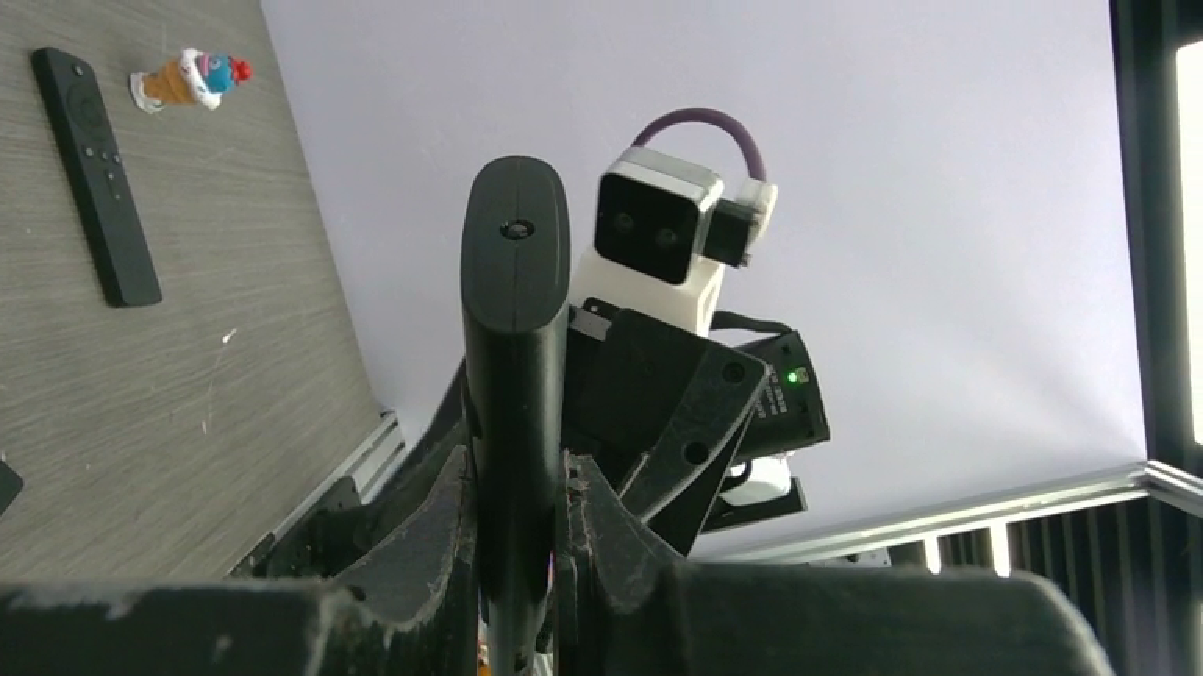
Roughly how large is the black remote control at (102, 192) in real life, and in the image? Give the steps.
Real span ≈ 15.1 cm
Edges: (57, 50), (137, 304)
Apparent span = sqrt((137 - 57)^2 + (304 - 50)^2) = 266 px
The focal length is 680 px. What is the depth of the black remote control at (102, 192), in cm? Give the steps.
Depth = focal length * real span / apparent span = 680 * 15.1 / 266 = 38.6 cm
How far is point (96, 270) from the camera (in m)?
0.394
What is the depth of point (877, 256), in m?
0.811
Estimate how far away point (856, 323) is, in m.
0.829
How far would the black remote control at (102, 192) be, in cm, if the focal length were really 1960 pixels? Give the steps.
Depth = focal length * real span / apparent span = 1960 * 15.1 / 266 = 111.3 cm
